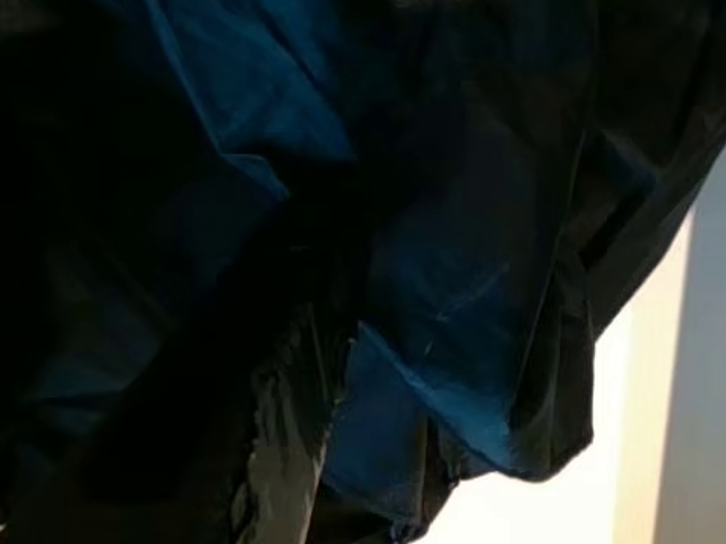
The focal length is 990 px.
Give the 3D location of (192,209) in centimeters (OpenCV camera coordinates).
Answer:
(-2.0, -0.8, 13.0)

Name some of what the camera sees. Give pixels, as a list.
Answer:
- bunched umbrella fabric (318, 64)

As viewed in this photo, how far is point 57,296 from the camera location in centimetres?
13.6

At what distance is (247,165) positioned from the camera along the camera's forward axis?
123 mm

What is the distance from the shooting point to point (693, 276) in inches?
10.35

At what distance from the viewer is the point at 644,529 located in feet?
1.040

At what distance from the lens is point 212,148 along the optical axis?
12.4 centimetres

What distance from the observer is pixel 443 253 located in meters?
0.120

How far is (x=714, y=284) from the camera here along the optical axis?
264 mm

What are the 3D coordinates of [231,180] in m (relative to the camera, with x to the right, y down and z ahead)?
(-0.015, -0.011, 0.127)

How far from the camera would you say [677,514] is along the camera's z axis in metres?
0.315
